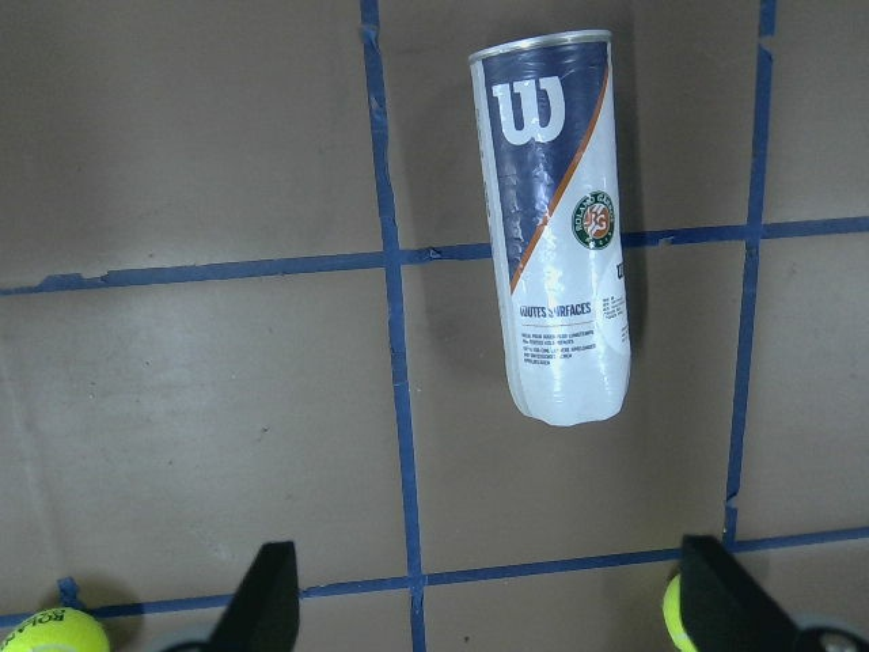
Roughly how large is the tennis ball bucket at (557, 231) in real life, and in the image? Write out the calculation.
Real span ≈ 20.8 cm
Edge pixels: (538, 37), (582, 422)
Apparent span = sqrt((582 - 538)^2 + (422 - 37)^2) = 388 px
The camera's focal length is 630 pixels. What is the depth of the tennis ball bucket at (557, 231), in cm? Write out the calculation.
Depth = focal length * real span / apparent span = 630 * 20.8 / 388 = 33.8 cm
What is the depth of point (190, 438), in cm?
41.8
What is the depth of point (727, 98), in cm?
38.9
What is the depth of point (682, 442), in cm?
45.0
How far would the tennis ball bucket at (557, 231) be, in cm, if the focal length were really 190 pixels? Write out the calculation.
Depth = focal length * real span / apparent span = 190 * 20.8 / 388 = 10.2 cm
